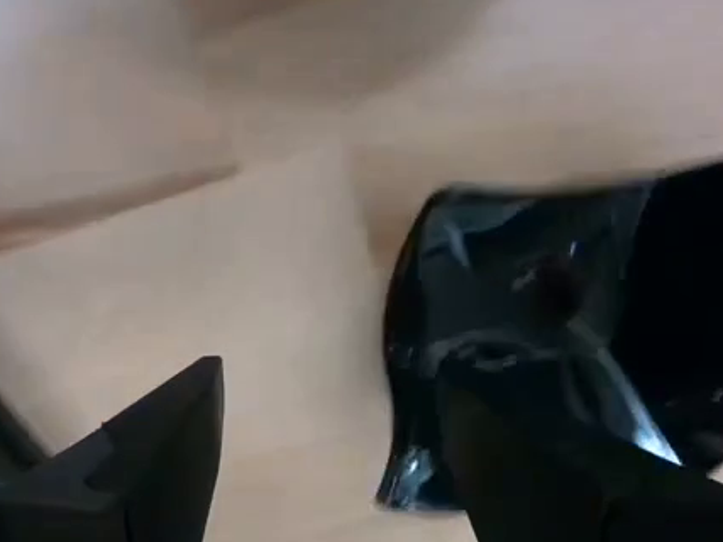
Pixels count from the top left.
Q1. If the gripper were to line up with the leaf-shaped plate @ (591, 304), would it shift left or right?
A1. right

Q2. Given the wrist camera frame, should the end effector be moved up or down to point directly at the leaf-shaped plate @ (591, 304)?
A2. up

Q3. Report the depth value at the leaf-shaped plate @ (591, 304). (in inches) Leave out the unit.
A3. 4.8

